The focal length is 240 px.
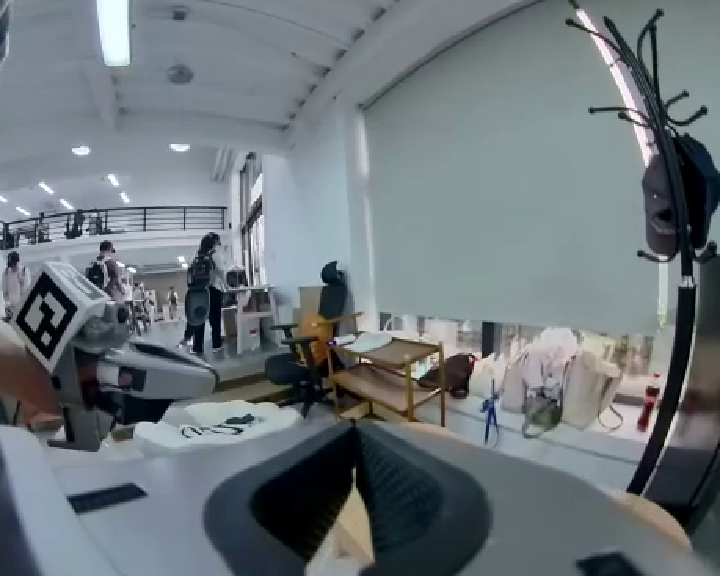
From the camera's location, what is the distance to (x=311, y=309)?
2427 millimetres

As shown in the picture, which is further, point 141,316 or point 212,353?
point 141,316

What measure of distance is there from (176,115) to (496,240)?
3223 mm

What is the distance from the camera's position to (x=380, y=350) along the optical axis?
45.23 inches

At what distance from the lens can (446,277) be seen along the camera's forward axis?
143.7cm

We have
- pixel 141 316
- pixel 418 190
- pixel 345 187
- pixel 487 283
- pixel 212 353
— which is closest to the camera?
pixel 487 283

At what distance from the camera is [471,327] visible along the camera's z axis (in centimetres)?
175.2

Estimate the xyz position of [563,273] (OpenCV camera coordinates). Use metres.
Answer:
(0.948, -0.080, 0.906)

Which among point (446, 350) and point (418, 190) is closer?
point (418, 190)

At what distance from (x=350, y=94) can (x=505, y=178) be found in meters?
1.612

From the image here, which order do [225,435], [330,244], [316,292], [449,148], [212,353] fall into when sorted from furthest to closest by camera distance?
1. [212,353]
2. [316,292]
3. [330,244]
4. [449,148]
5. [225,435]

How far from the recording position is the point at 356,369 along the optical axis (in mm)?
1537

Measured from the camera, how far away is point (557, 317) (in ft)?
3.058

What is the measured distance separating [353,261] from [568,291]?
56.27 inches

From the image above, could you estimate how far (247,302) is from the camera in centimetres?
265.3

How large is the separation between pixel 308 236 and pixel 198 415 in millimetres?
1895

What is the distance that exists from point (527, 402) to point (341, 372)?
42.46 inches

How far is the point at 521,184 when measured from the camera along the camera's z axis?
3.381 ft

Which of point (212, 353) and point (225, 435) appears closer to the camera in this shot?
point (225, 435)

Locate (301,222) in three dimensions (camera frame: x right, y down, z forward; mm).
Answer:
(-641, -736, 2554)

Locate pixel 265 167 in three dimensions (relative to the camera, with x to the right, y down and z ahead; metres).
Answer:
(-1.545, -2.017, 3.572)

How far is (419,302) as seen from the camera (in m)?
1.618

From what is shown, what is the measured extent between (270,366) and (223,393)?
0.805 meters
